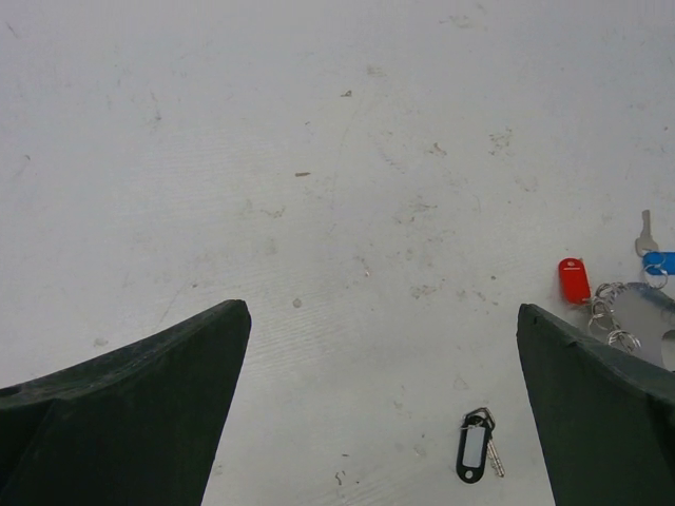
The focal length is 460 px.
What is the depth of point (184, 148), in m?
0.368
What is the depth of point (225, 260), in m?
0.349
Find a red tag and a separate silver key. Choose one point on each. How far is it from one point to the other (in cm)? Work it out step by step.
Red tag: at (572, 269), depth ≈ 40.5 cm
Separate silver key: at (647, 245), depth ≈ 44.1 cm
Gap across the image ≈ 9.1 cm
Depth gap = 44.1 - 40.5 = 3.6 cm
Total distance = sqrt(gap across the image^2 + depth gap^2) = sqrt(9.1^2 + 3.6^2) = 9.8 cm
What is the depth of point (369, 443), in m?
0.334
